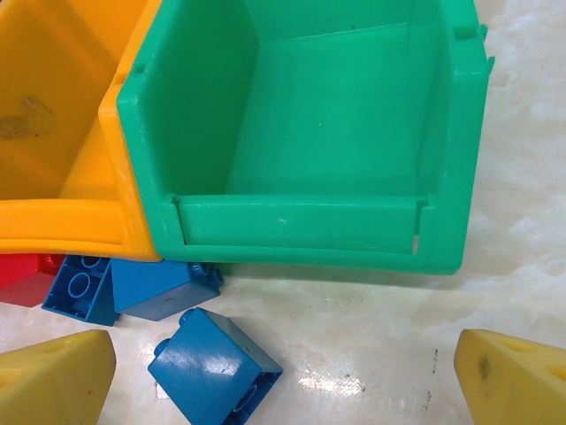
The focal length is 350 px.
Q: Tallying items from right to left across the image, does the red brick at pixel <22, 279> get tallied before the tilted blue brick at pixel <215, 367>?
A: No.
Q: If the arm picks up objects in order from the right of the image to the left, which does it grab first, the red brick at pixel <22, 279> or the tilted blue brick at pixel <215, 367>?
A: The tilted blue brick.
